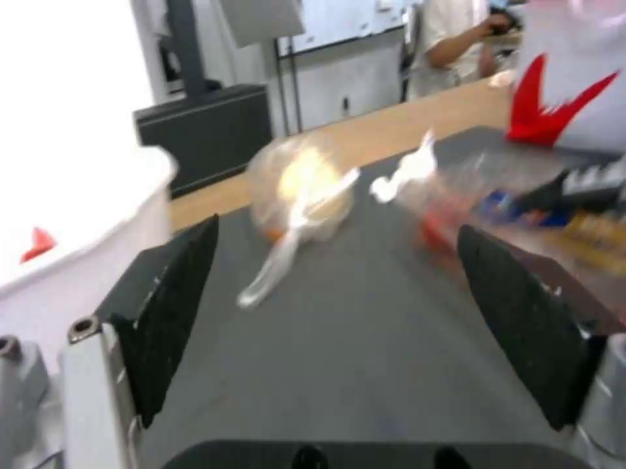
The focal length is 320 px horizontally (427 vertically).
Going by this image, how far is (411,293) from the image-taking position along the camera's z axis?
230mm

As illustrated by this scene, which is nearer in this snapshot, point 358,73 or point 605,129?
point 605,129

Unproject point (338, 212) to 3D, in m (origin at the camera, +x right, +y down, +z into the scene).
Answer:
(0.024, -0.016, 0.292)

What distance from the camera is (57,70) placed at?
1.624ft

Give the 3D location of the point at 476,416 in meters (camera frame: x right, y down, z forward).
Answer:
(0.082, 0.067, 0.156)

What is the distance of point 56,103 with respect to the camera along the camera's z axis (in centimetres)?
50.5

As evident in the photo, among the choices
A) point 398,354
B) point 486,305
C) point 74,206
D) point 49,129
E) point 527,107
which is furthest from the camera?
point 49,129

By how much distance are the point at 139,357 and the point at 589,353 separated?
0.11 m

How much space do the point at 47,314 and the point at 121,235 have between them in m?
0.04

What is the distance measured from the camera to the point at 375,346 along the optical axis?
0.651ft

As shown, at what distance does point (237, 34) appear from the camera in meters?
1.77

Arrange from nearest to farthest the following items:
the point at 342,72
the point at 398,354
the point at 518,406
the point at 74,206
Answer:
the point at 518,406 → the point at 398,354 → the point at 74,206 → the point at 342,72

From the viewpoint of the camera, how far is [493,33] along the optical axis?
5.152 feet

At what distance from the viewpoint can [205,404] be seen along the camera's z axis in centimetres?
18.4

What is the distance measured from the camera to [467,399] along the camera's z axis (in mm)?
164

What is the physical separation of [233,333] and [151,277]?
14.3 centimetres

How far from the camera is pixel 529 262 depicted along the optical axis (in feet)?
0.30

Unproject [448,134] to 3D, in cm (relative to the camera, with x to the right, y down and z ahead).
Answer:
(21.2, -11.9, 49.5)

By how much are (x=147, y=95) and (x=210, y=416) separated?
0.52 m

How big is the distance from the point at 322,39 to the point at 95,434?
2.91m

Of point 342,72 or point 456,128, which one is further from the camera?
point 342,72

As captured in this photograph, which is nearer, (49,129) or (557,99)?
(557,99)

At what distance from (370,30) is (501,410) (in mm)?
3051
